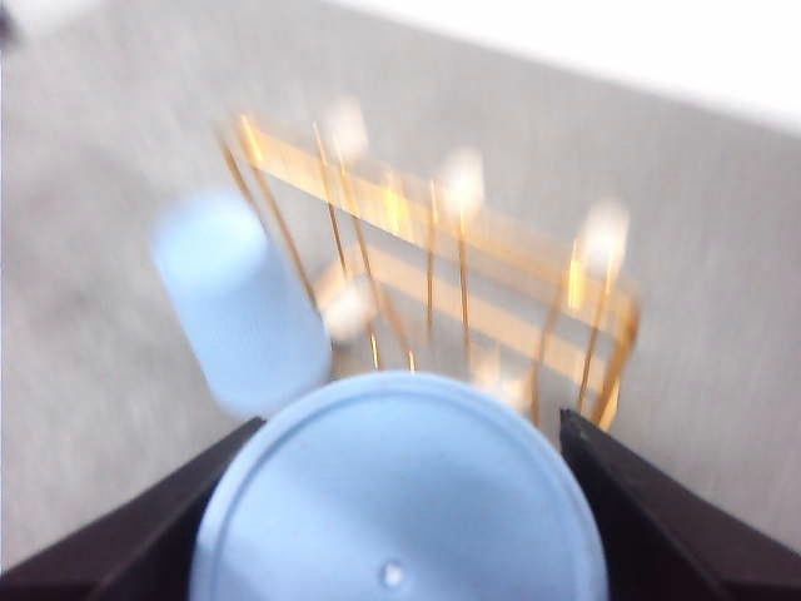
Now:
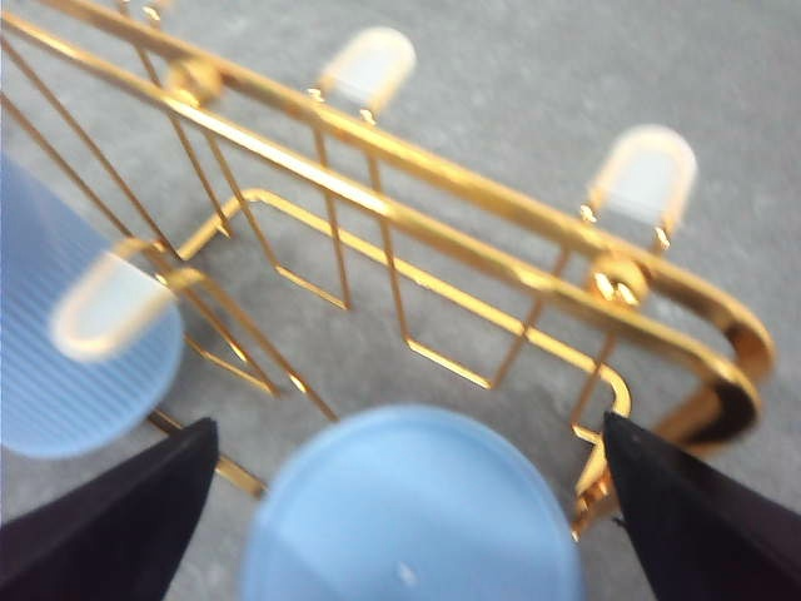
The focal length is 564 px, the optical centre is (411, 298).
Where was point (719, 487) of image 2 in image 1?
on the gripper
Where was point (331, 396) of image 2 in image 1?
hidden
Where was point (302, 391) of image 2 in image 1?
hidden
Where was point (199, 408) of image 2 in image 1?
hidden
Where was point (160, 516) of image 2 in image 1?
on the gripper
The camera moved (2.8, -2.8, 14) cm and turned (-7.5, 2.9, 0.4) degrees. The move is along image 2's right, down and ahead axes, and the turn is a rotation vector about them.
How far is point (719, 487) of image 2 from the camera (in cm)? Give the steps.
Same point in image 1: it moves with the camera, so can't triangulate
Depth by eye: about 9.1 cm
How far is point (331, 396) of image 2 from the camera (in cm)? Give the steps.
Same point in image 1: hidden, so can't triangulate
Depth by eye: about 26.3 cm
